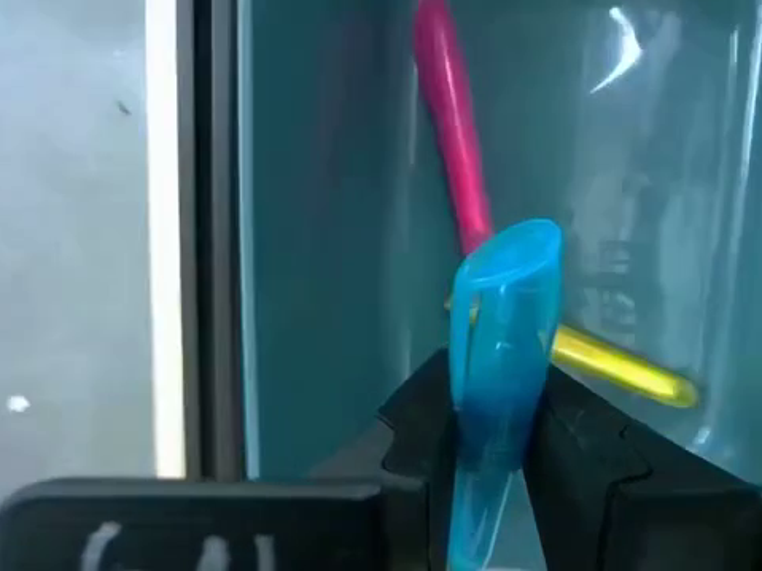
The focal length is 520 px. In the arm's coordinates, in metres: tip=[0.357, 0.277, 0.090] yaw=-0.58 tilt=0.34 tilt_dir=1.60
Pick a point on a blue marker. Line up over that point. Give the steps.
Blue marker: at (505, 309)
Going straight down, the gripper lands at: (494, 379)
Error right in the picture: about 0.006 m
Error up in the picture: about 0.020 m
Picture right, in the arm's axes = (cos(yaw), sin(yaw)) = (cos(-0.58), sin(-0.58)) = (0.836, -0.548)
Picture up, in the arm's axes = (-sin(yaw), cos(yaw)) = (0.548, 0.836)
Move = error right * picture right + error up * picture up = 0.006 * (0.836, -0.548) + 0.020 * (0.548, 0.836) = (0.016, 0.013) m
New position = tip + move = (0.357, 0.277) + (0.016, 0.013) = (0.373, 0.290) m
Distance to move = sqrt(0.016^2 + 0.013^2) = 0.021 m
Lined up before the move (within 0.02 m)? 0.021 >= 0.02, so no
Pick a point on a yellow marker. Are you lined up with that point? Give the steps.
Yellow marker: at (583, 353)
Going straight down, the gripper lands at: (494, 379)
Error right in the picture: about 0.022 m
Error up in the picture: about -0.006 m (as if seen from straight overhead; perspective puts the point's pixel above the landing spot)
Picture right, in the arm's axes = (cos(yaw), sin(yaw)) = (cos(-0.58), sin(-0.58)) = (0.836, -0.548)
Picture up, in the arm's axes = (-sin(yaw), cos(yaw)) = (0.548, 0.836)
Move = error right * picture right + error up * picture up = 0.022 * (0.836, -0.548) + (-0.006) * (0.548, 0.836) = (0.015, -0.017) m
New position = tip + move = (0.357, 0.277) + (0.015, -0.017) = (0.372, 0.260) m
Distance to move = sqrt(0.015^2 + (-0.017)^2) = 0.023 m
Lined up (within 0.02 m)? 0.023 >= 0.02, so no
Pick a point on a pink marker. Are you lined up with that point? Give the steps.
Pink marker: at (435, 35)
Going straight down, the gripper lands at: (494, 379)
Error right in the picture: about -0.026 m
Error up in the picture: about 0.096 m
Picture right, in the arm's axes = (cos(yaw), sin(yaw)) = (cos(-0.58), sin(-0.58)) = (0.836, -0.548)
Picture up, in the arm's axes = (-sin(yaw), cos(yaw)) = (0.548, 0.836)
Move = error right * picture right + error up * picture up = -0.026 * (0.836, -0.548) + 0.096 * (0.548, 0.836) = (0.031, 0.095) m
New position = tip + move = (0.357, 0.277) + (0.031, 0.095) = (0.388, 0.372) m
Distance to move = sqrt(0.031^2 + 0.095^2) = 0.100 m
Lined up (within 0.02 m)? 0.100 >= 0.02, so no
